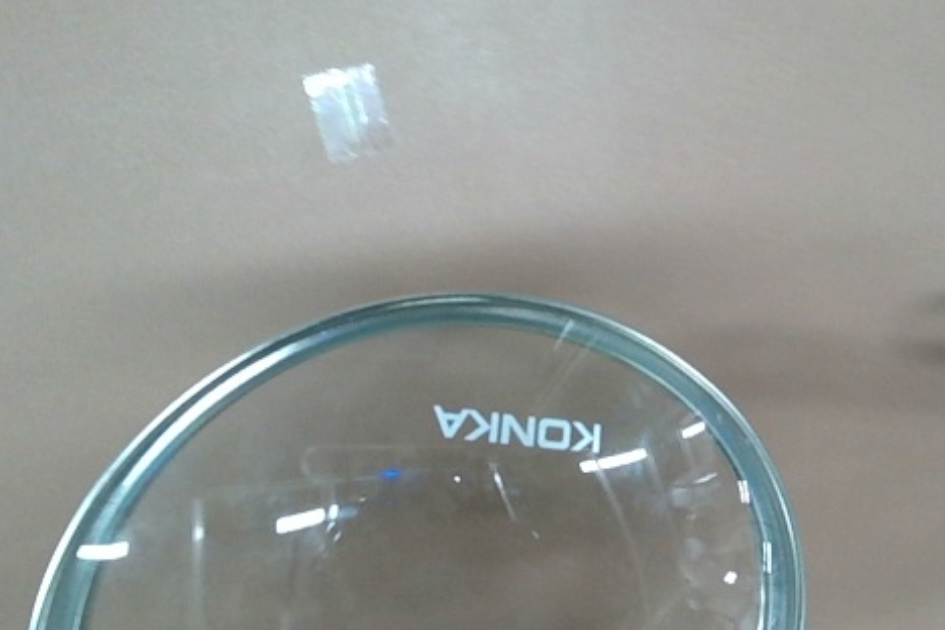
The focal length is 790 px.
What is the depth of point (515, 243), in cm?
30.0
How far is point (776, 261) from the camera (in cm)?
31.6
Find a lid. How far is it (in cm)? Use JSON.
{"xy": [423, 485], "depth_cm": 26.2}
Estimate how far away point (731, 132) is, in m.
0.299
